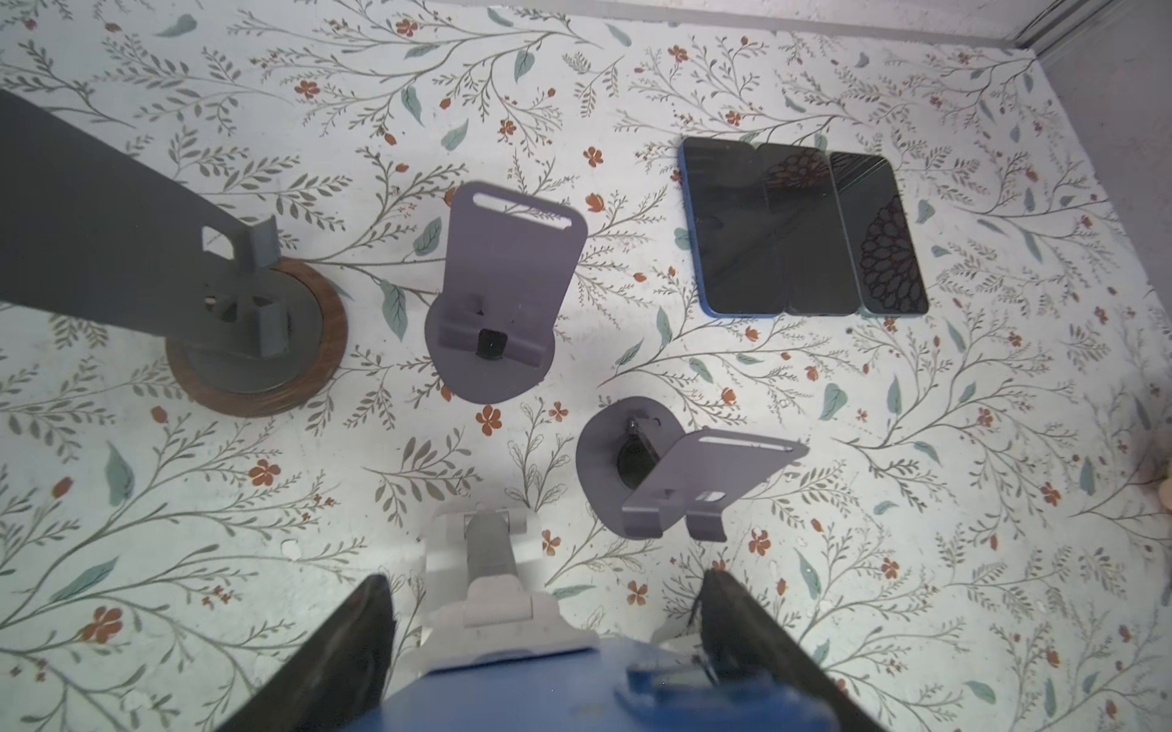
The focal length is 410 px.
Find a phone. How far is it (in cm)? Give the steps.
Pixel: (889, 280)
Opposite edges: (855, 154), (898, 315)
Span in the image = sqrt((898 - 855)^2 + (315 - 154)^2) = 167 px
True span ≈ 14.5 cm
Distance = focal length * true span / span in the image = 410 * 14.5 / 167 = 35.6 cm
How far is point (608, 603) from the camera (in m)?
0.25
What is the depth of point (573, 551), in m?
0.25
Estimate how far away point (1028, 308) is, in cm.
38.7
